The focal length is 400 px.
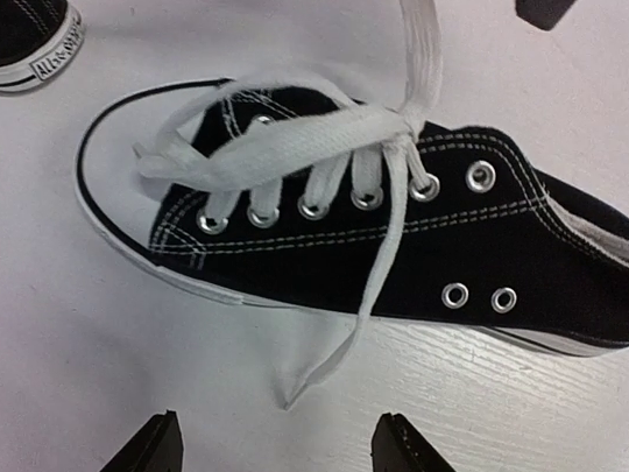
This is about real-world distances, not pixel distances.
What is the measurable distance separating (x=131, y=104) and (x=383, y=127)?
0.142 meters

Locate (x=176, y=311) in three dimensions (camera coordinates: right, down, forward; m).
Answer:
(-0.058, 0.032, 0.157)

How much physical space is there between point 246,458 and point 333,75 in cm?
17.7

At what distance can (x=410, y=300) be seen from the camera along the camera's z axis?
12.8 cm

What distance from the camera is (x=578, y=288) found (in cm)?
12.0

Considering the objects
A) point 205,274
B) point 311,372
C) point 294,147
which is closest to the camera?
point 294,147

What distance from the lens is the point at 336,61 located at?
0.603ft

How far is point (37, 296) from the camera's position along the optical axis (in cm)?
15.9

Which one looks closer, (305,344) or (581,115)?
(305,344)

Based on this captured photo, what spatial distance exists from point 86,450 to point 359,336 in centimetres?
13.4

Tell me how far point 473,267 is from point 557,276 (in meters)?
0.033

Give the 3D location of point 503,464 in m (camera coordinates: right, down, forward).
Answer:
(0.084, 0.098, 0.140)

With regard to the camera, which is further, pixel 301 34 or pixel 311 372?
pixel 301 34

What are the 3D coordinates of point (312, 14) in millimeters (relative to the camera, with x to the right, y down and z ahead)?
(1, -119, 192)

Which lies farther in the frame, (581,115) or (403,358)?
(581,115)

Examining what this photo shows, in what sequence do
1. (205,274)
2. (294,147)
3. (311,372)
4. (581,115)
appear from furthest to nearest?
(581,115) → (311,372) → (205,274) → (294,147)

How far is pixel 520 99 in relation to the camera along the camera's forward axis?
0.586 ft

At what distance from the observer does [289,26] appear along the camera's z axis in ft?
0.623

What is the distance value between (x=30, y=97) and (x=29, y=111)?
11 mm

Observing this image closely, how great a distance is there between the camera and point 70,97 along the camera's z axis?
7.25 inches

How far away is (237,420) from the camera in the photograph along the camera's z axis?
0.147 meters

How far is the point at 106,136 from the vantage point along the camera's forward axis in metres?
0.177
